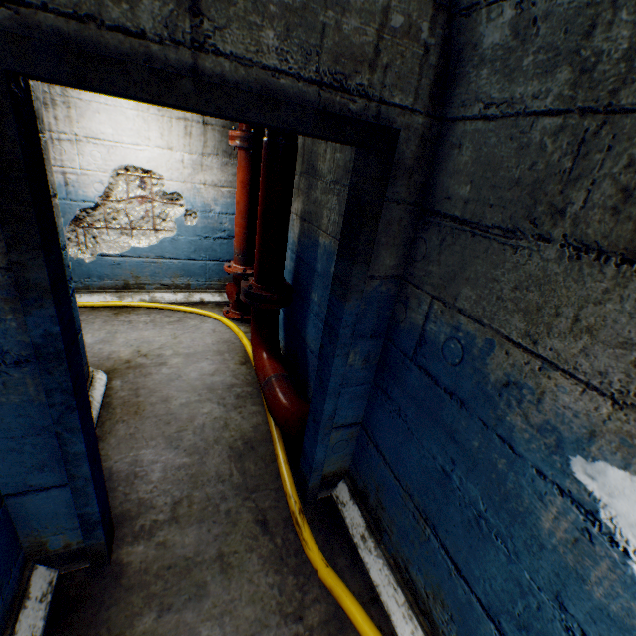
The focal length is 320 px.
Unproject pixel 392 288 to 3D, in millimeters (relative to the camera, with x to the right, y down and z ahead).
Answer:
(374, -150, 1593)

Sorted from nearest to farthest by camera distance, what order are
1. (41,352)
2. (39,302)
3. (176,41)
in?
(176,41) < (39,302) < (41,352)

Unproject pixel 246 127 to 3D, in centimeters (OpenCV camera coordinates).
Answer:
(-75, -201, 335)

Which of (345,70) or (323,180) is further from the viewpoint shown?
(323,180)

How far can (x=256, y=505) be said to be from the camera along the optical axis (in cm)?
207

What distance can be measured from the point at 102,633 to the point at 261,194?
2.72 metres

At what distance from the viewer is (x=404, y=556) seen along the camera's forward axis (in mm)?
1647

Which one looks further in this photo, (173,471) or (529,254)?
(173,471)

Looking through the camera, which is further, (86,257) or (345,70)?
(86,257)

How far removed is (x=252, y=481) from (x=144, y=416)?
1.07 meters

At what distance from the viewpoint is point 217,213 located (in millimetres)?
4249

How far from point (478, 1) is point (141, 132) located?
372cm

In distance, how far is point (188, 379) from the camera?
3076mm

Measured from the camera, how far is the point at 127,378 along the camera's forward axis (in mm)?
2958

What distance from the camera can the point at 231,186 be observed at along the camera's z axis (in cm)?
417

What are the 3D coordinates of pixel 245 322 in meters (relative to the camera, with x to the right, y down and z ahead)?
(-0.98, 0.06, 4.28)

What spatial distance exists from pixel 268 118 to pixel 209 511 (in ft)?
7.05

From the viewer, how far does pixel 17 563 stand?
1.40 m

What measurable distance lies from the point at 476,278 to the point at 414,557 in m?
1.39

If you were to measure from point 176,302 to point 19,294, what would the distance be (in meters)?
3.65

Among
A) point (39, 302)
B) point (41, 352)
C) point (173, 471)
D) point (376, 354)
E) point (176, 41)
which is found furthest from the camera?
point (173, 471)

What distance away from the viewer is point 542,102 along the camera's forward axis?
3.08 feet

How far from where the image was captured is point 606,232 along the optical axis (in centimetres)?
83
